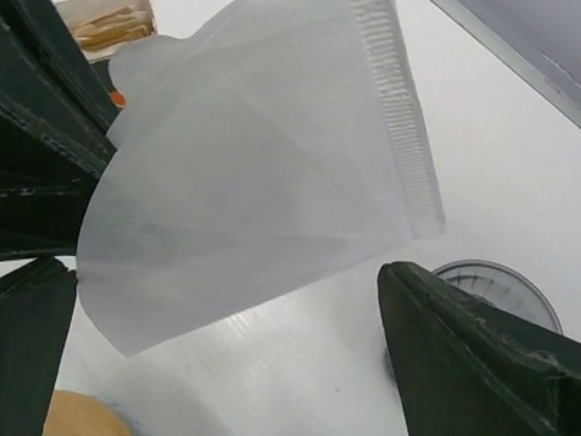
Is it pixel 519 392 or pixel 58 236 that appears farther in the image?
pixel 58 236

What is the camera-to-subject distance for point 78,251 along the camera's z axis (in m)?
0.137

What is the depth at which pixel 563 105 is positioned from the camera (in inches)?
20.88

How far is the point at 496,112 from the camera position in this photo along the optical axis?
522mm

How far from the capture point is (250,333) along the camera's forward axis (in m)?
0.448

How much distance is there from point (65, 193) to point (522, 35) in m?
0.527

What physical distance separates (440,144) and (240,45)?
42.4 cm

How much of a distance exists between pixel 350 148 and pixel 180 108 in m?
0.038

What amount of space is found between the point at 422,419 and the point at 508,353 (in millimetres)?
41

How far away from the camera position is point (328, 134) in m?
0.123

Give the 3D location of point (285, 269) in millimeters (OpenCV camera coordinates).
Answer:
(-2, 13, 143)

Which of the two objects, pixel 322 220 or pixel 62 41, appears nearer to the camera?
pixel 62 41

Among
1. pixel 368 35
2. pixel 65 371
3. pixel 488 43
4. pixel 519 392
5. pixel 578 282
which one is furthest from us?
pixel 488 43

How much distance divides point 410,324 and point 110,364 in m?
0.360

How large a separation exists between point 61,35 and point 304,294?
0.365 m

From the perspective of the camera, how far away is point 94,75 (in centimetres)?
12.4

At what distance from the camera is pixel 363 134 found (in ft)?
0.410

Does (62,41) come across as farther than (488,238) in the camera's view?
No

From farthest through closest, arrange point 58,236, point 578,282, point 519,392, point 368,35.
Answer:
point 578,282 → point 58,236 → point 368,35 → point 519,392

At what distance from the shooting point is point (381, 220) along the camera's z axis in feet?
0.459

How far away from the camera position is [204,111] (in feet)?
0.383

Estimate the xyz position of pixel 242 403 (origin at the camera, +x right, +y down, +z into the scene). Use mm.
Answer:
(-37, 141, 432)

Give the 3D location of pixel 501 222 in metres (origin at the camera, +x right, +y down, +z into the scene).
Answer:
(0.176, 0.003, 0.492)
